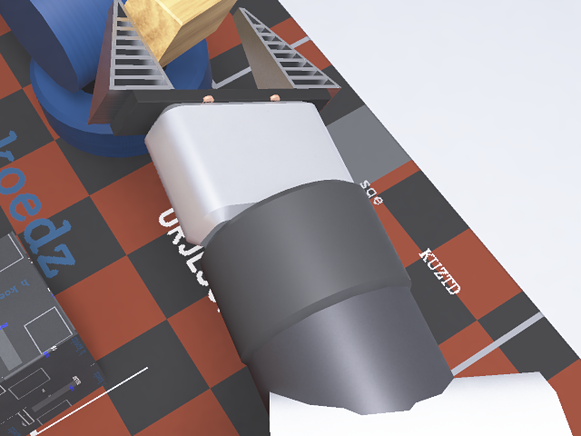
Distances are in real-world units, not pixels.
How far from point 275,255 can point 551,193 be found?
3.367 feet

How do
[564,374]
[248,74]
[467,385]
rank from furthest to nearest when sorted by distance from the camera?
[248,74], [564,374], [467,385]

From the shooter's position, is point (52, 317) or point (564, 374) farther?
point (564, 374)

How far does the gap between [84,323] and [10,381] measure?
93mm

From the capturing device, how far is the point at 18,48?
2.107 feet

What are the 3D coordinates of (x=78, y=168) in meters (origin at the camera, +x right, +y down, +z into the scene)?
(-0.136, -0.032, 0.594)

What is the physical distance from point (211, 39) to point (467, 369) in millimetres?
285

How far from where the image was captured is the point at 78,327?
542 millimetres

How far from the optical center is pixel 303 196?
33.1 centimetres

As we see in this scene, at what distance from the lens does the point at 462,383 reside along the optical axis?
32.0 centimetres

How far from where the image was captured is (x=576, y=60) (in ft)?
4.556

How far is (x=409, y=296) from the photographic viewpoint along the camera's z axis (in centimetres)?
33.5

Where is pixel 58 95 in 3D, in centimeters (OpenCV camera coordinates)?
(-14.5, -7.6, 57.9)

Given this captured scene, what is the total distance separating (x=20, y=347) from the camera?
45.6 centimetres

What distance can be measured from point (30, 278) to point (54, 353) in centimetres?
4.2

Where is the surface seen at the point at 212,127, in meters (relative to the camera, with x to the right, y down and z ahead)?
(-0.030, -0.034, 0.352)

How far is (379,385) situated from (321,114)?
32.6cm

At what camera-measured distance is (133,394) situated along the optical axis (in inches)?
20.54

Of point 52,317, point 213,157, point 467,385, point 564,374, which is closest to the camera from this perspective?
point 467,385

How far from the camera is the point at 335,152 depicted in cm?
38.4

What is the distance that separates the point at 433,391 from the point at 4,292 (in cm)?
25.1

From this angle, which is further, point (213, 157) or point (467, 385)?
point (213, 157)

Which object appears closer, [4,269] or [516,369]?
[4,269]
